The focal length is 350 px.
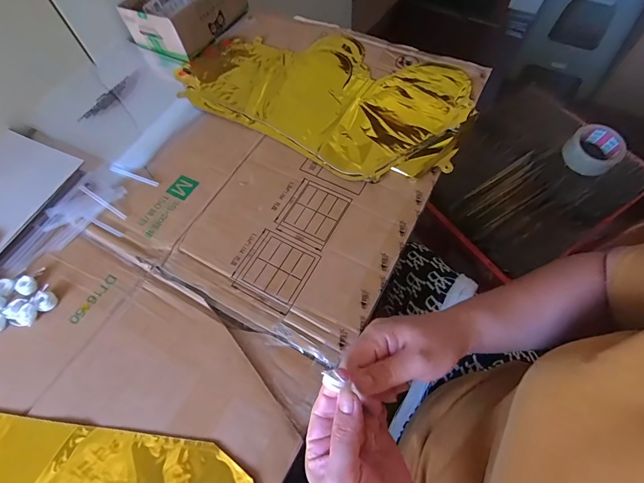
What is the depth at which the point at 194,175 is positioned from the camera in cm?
48.1

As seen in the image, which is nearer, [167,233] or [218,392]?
[218,392]

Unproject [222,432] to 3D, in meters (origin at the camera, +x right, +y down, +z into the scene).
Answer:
(-0.094, 0.181, 0.331)

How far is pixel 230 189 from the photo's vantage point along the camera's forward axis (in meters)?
0.466

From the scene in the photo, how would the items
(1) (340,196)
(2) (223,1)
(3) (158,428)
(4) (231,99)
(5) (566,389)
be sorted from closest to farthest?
1. (5) (566,389)
2. (3) (158,428)
3. (1) (340,196)
4. (4) (231,99)
5. (2) (223,1)

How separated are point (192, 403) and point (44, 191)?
14.02 inches

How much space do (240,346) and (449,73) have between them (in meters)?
0.511

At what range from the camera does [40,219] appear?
0.453 metres

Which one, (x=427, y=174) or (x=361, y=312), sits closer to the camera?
(x=361, y=312)

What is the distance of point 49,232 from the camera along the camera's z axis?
0.448m

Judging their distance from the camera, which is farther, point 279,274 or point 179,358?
point 279,274

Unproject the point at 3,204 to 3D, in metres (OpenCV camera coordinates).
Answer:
(-0.419, -0.048, 0.458)

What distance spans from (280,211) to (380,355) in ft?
0.771

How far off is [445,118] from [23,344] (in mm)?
601

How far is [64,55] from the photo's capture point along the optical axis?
57.5 centimetres

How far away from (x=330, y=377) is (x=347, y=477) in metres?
0.062

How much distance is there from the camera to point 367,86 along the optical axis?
21.35 inches

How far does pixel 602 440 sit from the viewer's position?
20.0 centimetres

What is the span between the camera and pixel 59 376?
1.188 feet

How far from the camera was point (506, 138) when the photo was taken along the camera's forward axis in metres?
0.782

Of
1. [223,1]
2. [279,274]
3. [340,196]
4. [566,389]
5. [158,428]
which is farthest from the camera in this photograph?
[223,1]

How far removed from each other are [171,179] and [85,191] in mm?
110

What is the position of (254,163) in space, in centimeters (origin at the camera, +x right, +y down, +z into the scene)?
(-9.4, -10.9, 48.5)
